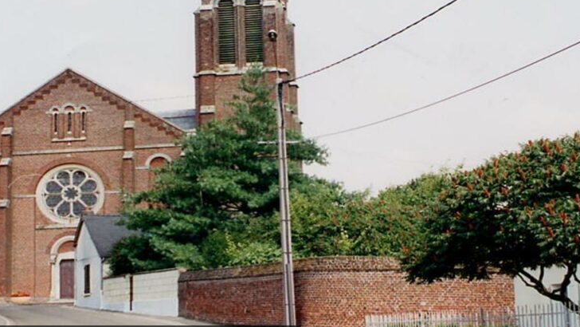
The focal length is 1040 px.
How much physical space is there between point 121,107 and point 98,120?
169 cm

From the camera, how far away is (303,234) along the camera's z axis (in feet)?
116

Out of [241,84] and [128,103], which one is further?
[128,103]

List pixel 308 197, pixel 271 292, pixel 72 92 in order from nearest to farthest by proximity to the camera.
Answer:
pixel 271 292 → pixel 308 197 → pixel 72 92

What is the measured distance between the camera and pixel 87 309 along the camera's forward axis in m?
49.5

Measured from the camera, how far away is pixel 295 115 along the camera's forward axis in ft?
218

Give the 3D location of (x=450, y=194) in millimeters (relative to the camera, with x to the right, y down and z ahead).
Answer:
(2786, 533, 17931)

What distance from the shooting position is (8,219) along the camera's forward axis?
6435 cm

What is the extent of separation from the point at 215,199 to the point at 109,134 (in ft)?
85.9

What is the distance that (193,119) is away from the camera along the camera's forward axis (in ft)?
241

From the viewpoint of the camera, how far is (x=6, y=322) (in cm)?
3781

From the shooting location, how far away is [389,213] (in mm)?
34535

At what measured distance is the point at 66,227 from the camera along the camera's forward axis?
211 feet

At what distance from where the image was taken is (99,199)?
6440cm

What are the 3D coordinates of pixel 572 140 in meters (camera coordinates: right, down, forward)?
(4.74, -0.38, 17.28)

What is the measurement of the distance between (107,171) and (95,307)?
48.3 feet

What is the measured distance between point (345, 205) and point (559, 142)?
18.5 meters

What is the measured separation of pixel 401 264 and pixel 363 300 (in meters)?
9.42

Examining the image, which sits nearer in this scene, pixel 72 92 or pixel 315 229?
pixel 315 229

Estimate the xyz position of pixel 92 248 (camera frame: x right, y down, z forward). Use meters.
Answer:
(-10.18, 4.38, 54.04)

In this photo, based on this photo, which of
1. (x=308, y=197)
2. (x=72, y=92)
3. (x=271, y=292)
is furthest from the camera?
(x=72, y=92)

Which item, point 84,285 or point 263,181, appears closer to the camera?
point 263,181

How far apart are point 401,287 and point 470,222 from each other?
12665mm
